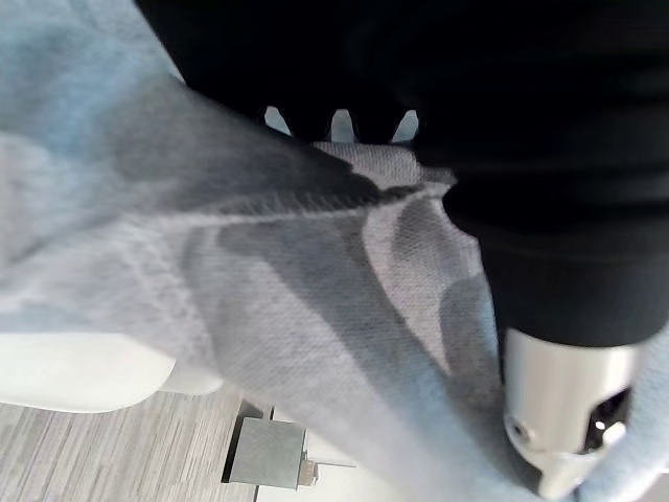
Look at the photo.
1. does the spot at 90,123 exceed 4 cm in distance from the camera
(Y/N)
Y
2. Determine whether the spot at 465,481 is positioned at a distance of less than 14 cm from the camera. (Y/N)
Y
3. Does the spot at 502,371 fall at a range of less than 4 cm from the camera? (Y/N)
N
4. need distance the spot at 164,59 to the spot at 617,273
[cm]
13.1
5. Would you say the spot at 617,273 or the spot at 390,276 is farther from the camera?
spot at 390,276
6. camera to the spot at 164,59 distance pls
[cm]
10.4
